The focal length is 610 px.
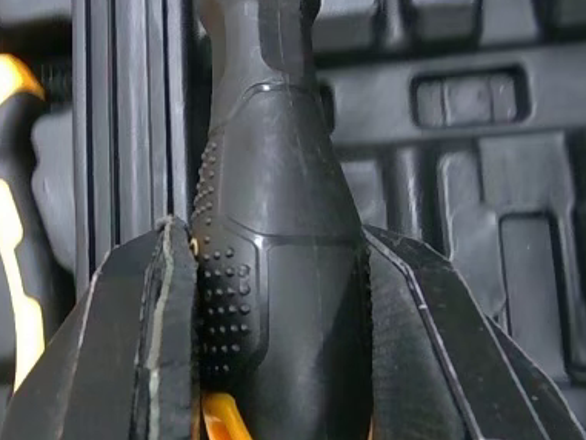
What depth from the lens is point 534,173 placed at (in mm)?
130

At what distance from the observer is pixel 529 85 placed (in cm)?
13.2

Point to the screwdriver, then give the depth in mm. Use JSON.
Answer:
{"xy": [273, 139], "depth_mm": 88}

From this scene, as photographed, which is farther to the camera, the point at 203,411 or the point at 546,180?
the point at 546,180

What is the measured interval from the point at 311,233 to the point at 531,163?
0.222 feet

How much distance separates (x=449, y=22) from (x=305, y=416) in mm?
87

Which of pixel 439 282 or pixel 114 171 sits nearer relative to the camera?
pixel 439 282

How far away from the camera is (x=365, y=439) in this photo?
0.08 metres

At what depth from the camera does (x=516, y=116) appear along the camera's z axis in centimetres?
13.4

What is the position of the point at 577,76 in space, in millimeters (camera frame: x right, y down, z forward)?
(60, -31, 130)

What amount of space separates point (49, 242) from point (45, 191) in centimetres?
1.1

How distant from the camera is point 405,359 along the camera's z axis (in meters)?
0.07

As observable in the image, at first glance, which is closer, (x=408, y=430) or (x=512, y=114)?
(x=408, y=430)

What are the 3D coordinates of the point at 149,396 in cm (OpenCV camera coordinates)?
(-1.4, 1.8, 6.0)

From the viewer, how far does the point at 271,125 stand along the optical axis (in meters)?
0.09

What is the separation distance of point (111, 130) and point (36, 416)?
77mm

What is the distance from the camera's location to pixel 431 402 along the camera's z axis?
0.216 ft

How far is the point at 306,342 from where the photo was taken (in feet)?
0.27
